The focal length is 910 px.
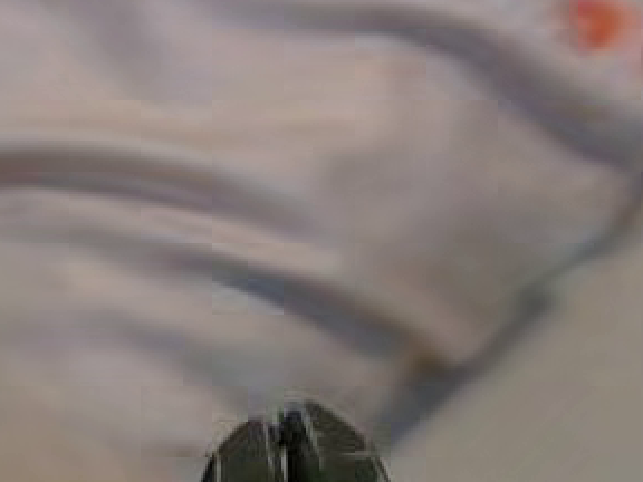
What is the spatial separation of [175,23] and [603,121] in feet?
0.455

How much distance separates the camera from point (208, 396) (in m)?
0.227

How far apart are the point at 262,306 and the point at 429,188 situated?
2.48 inches

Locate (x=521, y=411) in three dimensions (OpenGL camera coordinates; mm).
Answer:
(72, -62, -334)

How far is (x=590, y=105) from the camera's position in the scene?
30.3 centimetres

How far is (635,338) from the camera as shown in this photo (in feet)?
1.177

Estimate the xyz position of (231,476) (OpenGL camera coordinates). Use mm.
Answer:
(-9, -23, -87)

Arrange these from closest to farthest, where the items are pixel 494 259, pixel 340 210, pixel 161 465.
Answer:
1. pixel 161 465
2. pixel 340 210
3. pixel 494 259

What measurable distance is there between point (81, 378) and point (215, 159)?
0.216 ft

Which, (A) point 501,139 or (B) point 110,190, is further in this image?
(A) point 501,139

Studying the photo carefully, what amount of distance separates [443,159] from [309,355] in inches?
2.79

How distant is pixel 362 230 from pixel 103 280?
0.070 meters

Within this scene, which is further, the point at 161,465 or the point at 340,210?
the point at 340,210

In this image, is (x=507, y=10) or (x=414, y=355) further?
(x=507, y=10)

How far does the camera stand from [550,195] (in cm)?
30.3

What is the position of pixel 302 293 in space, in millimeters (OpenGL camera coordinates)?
(-5, -14, -238)

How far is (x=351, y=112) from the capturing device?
10.25 inches

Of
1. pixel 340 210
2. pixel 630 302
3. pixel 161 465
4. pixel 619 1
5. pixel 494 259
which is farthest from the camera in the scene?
pixel 630 302

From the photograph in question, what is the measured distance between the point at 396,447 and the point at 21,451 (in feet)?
0.494

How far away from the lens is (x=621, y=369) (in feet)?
1.141

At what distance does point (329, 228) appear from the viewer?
242mm

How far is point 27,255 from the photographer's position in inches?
9.08

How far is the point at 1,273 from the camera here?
230mm
